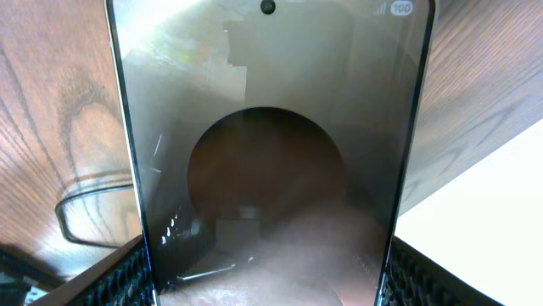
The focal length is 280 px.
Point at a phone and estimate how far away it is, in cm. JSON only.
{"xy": [270, 85], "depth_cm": 7.0}
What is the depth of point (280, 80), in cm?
6.9
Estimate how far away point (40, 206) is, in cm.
30.4
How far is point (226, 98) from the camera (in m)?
0.071
